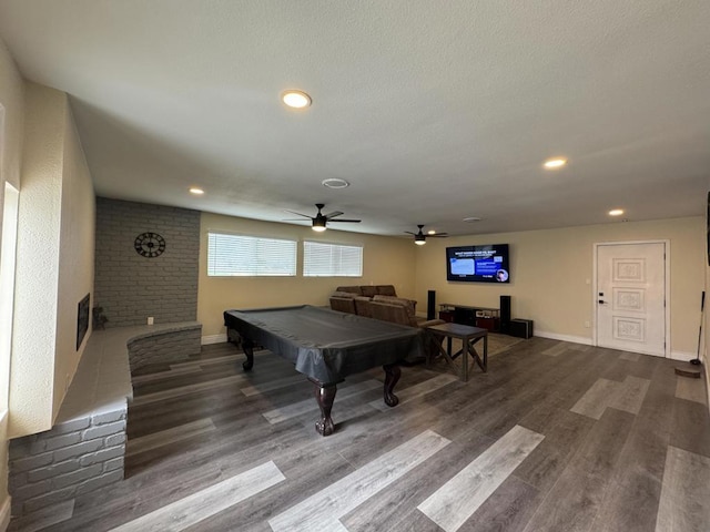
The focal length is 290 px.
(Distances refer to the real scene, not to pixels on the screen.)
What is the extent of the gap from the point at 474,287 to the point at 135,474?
23.8 ft

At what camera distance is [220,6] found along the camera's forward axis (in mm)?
1086

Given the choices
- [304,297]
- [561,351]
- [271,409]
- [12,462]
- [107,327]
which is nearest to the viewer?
[12,462]

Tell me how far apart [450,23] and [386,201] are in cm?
288

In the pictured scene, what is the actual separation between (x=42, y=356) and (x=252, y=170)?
6.76 feet

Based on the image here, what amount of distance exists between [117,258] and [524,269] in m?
7.83

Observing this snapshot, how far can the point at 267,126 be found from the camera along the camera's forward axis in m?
2.00

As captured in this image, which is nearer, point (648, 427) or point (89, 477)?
point (89, 477)

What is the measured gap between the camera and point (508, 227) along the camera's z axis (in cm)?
617

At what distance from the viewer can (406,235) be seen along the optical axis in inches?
311

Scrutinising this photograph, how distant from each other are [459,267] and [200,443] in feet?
22.3

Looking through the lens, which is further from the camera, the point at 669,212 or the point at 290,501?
the point at 669,212

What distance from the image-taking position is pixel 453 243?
8.01m

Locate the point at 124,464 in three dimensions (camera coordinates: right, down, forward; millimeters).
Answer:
(-1621, 1402, 2057)

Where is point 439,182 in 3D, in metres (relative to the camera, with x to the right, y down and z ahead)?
(0.92, -0.90, 3.15)

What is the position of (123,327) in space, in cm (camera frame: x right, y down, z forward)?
(-354, 94, 447)

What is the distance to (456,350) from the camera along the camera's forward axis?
201 inches

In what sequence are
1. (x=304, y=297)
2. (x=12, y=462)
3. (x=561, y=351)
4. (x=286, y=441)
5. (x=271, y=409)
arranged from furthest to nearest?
(x=304, y=297) > (x=561, y=351) > (x=271, y=409) > (x=286, y=441) > (x=12, y=462)

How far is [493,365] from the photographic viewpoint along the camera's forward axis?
4.46 meters

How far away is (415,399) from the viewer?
3223mm

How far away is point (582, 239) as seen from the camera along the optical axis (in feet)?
19.2

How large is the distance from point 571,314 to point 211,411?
6674 millimetres
